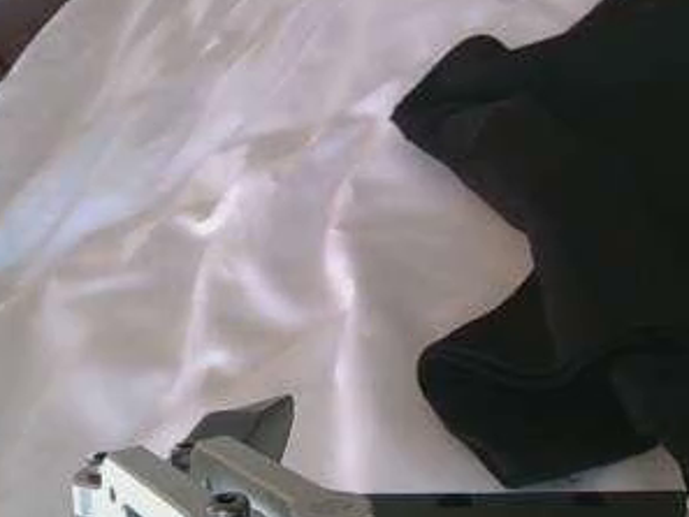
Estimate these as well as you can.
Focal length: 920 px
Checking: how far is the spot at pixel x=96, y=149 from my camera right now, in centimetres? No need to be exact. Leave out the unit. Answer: 68
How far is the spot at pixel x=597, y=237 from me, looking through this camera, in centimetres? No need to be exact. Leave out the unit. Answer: 25
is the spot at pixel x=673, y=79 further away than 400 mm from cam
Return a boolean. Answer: False
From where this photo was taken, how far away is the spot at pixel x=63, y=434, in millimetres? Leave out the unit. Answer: 354
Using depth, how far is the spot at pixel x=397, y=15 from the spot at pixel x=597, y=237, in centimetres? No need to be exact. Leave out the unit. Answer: 34
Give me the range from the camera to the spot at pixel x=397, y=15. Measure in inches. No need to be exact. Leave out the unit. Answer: 22
